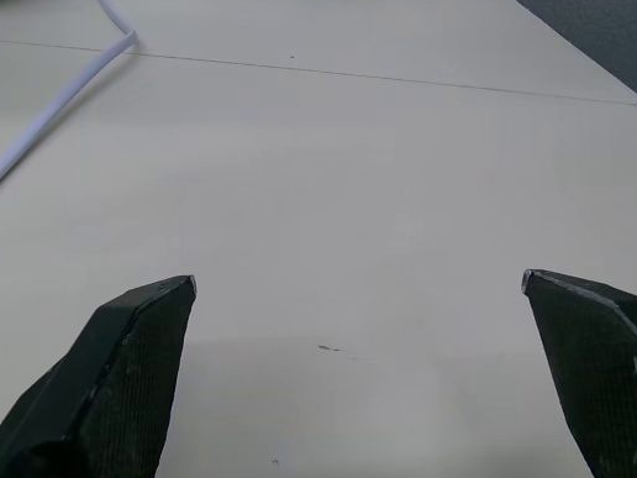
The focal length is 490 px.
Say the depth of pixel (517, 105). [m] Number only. 0.289
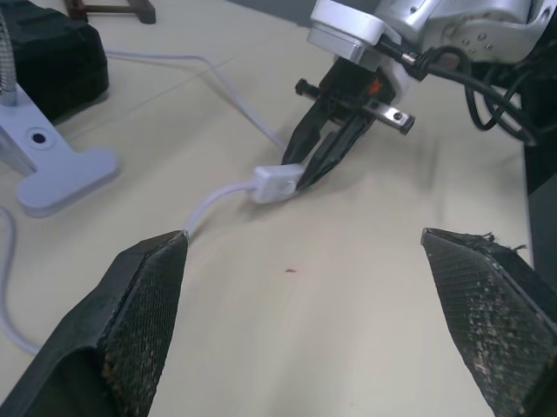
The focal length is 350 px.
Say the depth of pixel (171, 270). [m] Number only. 0.087
